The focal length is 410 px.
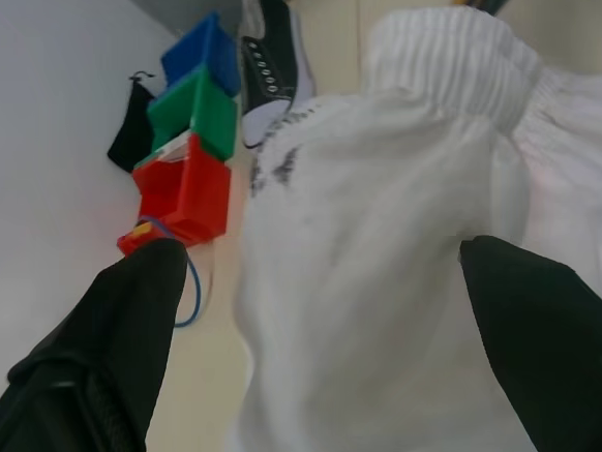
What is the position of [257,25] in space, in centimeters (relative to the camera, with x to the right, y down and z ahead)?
(-6.0, -27.2, 54.4)

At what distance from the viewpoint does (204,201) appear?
0.489 meters

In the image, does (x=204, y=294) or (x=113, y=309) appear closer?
(x=113, y=309)

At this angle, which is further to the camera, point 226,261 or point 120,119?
point 120,119

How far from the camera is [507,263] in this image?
3.33 inches

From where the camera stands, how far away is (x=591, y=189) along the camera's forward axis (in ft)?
0.755

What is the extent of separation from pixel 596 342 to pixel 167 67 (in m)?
0.741

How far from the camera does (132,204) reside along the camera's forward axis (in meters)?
0.631

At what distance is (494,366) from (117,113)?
68.3cm

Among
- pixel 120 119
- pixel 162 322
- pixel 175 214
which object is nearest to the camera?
pixel 162 322

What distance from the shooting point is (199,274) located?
515 millimetres

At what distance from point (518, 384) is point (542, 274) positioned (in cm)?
2.2

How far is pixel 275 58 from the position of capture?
1.675ft

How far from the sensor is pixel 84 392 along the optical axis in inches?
2.28

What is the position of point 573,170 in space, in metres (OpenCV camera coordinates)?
(0.158, -0.033, 0.238)

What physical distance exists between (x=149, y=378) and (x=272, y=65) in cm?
48.4

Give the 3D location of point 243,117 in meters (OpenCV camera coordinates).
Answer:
(-0.069, -0.130, 0.483)

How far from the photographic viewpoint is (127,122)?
0.638m

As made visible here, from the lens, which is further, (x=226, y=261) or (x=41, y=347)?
(x=226, y=261)

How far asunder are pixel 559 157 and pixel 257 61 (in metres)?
0.374

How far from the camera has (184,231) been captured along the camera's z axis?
0.479 meters

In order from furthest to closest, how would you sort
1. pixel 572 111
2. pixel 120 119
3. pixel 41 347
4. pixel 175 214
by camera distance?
1. pixel 120 119
2. pixel 175 214
3. pixel 572 111
4. pixel 41 347

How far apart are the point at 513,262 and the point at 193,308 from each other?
45.8cm
